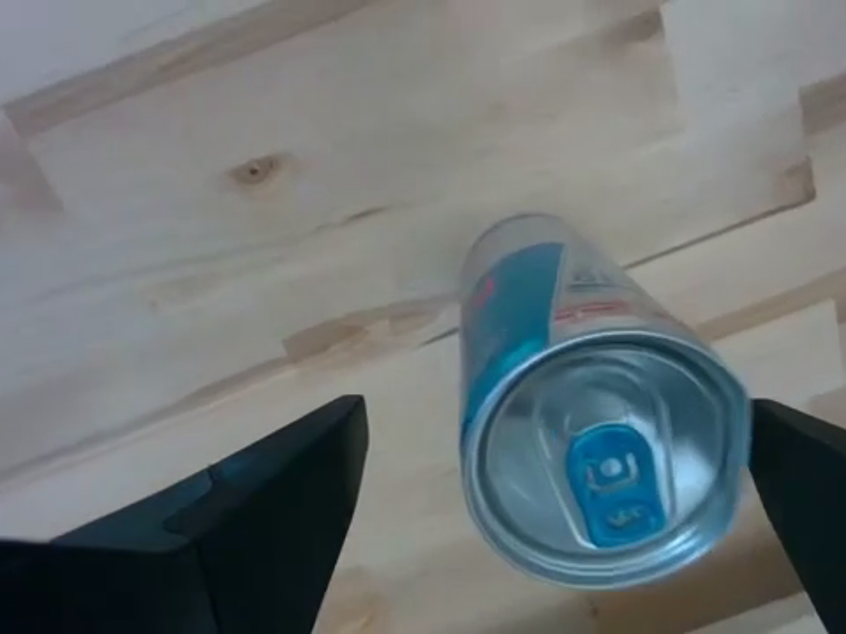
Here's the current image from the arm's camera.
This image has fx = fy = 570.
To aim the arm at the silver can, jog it 0.007 meters to the right and 0.010 meters up.
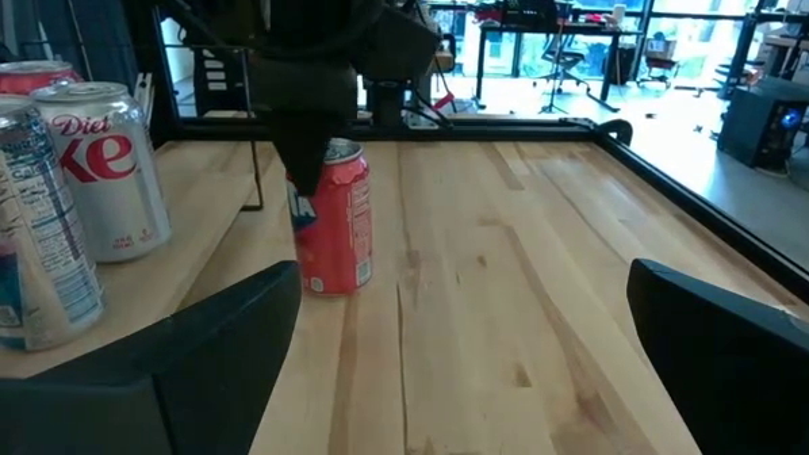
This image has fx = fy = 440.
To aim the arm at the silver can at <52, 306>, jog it 0.233 meters to the left and 0.087 meters down.
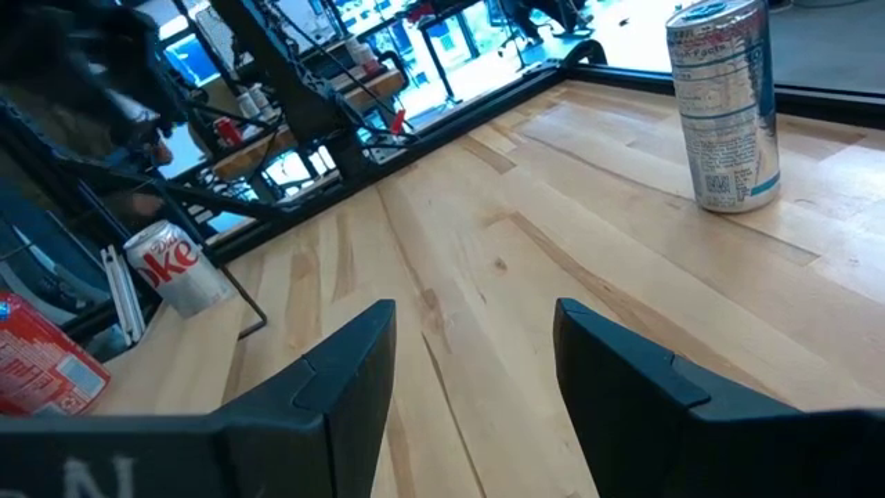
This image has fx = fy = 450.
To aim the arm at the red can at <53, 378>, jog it 0.329 meters to the left and 0.170 meters down.
